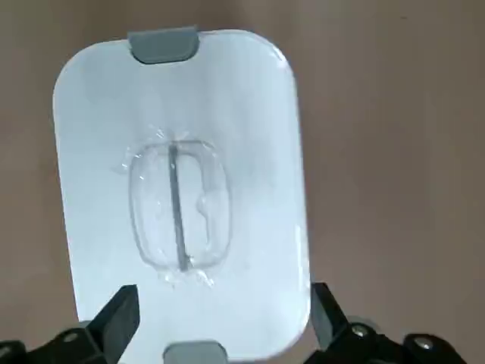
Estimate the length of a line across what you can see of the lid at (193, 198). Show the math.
True size: about 22.4 cm
Opposite edges: (64, 209), (303, 189)
Size in pixels = sqrt((303 - 64)^2 + (209 - 189)^2) = 240 px
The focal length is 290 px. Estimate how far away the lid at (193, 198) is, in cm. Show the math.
Depth = focal length * true size / size in pixels = 290 * 22.4 / 240 = 27.1 cm
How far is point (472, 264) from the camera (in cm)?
28.2
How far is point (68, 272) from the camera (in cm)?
27.9
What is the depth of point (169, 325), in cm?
27.9
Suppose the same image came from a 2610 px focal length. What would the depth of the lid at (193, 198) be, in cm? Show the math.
Depth = focal length * true size / size in pixels = 2610 * 22.4 / 240 = 243.6 cm
